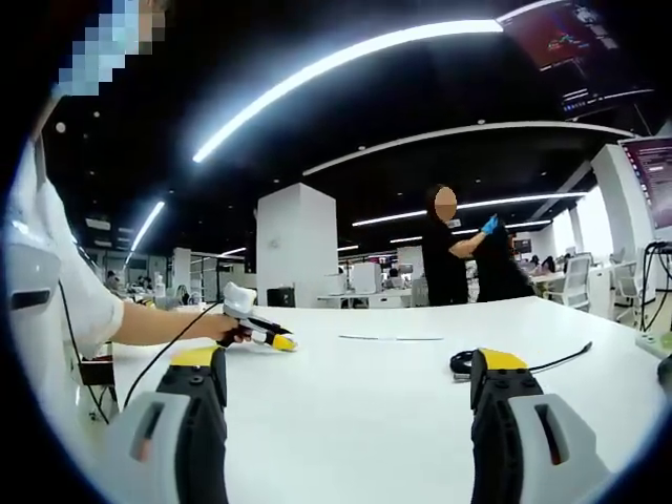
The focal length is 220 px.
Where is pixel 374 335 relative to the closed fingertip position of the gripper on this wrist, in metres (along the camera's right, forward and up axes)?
(0.063, 0.463, -0.169)

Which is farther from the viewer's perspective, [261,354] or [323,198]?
[323,198]

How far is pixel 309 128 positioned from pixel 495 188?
3859 millimetres

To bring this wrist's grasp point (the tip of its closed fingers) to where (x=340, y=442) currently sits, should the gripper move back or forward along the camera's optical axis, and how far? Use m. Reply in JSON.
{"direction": "forward", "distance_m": 0.021}

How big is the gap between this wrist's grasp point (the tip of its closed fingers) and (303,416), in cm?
15.5

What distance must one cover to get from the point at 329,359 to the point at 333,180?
142.51 inches

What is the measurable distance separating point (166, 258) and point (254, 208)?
138.82 inches

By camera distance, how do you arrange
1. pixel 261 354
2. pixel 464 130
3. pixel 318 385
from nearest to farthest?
1. pixel 318 385
2. pixel 261 354
3. pixel 464 130

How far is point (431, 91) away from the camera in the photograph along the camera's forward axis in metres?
1.80

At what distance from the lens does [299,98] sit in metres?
1.90

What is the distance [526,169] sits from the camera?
2.94 m

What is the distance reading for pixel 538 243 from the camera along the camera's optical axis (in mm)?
4255

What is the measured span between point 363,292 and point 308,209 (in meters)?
1.64

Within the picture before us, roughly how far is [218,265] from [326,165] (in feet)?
13.72

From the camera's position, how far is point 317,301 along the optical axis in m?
3.21

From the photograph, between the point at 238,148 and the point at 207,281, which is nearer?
the point at 238,148

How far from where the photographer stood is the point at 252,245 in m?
3.92

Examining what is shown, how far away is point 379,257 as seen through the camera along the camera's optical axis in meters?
5.30

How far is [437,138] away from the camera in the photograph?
2.60 meters

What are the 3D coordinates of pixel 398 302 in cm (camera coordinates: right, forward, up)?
(56.4, 238.3, -52.7)

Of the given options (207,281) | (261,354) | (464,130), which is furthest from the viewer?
(207,281)

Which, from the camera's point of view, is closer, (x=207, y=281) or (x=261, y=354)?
(x=261, y=354)

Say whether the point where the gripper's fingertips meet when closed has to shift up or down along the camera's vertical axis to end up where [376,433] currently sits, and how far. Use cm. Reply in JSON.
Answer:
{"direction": "down", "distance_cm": 11.5}

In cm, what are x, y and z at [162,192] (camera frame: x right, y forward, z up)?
(-350.8, 297.7, 118.8)

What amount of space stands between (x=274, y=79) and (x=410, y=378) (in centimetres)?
242.4

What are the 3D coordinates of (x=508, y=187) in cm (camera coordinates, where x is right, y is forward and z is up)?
(343.0, 365.6, 144.9)

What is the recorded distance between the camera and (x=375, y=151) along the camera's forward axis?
9.739ft
